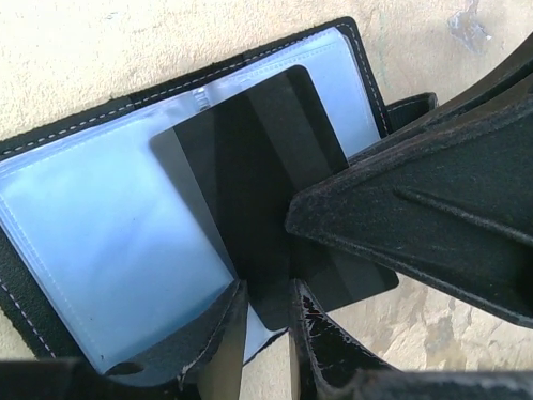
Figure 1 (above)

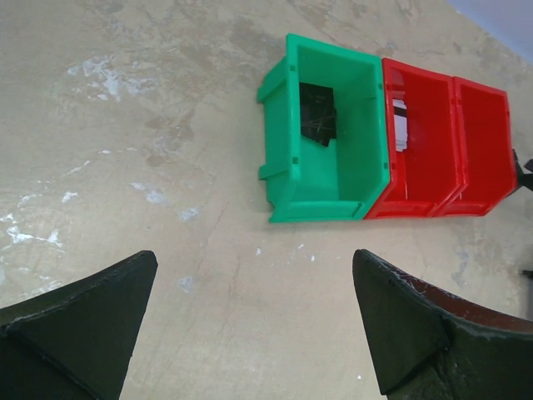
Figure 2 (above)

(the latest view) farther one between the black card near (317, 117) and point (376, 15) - Point (376, 15)
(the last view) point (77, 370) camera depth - 8.7 cm
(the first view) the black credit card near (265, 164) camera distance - 13.4 cm
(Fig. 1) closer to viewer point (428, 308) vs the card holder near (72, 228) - The card holder near (72, 228)
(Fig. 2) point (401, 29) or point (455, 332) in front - Point (455, 332)
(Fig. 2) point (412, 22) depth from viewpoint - 50.4 cm
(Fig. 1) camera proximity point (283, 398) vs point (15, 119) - Point (15, 119)
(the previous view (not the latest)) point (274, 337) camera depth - 16.4 cm
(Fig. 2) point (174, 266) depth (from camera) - 32.0 cm
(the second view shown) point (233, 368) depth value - 33.6 cm
